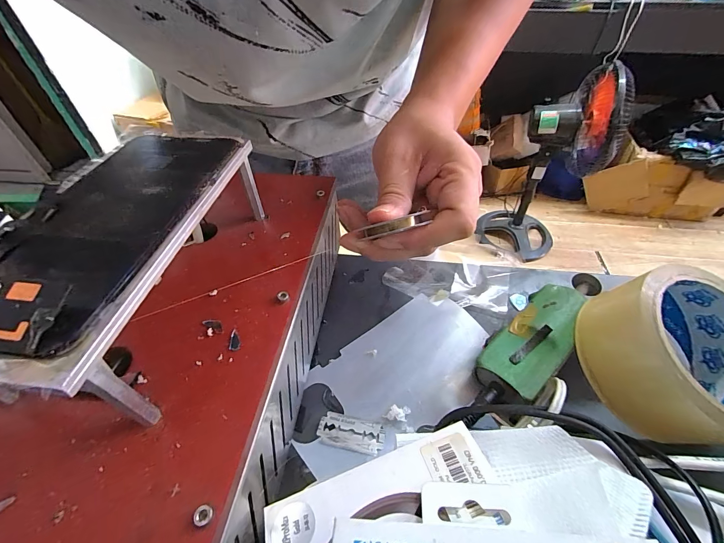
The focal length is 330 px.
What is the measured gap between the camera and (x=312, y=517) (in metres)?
0.15

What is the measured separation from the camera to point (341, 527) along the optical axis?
0.12 metres

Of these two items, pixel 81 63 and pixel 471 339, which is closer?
pixel 471 339

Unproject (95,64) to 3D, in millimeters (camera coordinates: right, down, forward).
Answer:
(-1030, -803, 1275)

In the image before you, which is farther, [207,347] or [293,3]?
[293,3]

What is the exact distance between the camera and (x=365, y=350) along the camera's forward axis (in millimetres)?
251

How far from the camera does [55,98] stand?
1.19 m

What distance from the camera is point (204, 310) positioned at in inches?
7.22

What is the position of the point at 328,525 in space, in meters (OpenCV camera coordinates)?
(-0.014, 0.110, 0.143)

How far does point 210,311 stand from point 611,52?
1.56 m

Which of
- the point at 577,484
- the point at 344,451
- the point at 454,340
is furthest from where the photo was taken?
the point at 454,340

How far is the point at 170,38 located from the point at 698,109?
185.9 centimetres

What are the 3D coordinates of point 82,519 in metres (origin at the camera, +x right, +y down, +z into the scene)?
(-0.102, 0.091, 0.120)

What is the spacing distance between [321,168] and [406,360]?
0.32m

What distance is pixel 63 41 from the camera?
45.59 inches

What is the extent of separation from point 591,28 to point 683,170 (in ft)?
2.24

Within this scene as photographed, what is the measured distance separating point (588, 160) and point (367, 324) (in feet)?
3.99

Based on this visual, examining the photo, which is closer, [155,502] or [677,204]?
[155,502]

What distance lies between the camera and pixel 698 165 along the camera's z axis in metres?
1.30

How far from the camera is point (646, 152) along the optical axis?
131.9cm

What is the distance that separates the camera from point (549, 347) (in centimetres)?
21.5

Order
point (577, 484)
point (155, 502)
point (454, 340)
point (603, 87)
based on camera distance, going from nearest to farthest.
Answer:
1. point (155, 502)
2. point (577, 484)
3. point (454, 340)
4. point (603, 87)

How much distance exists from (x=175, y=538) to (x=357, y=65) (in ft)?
1.20
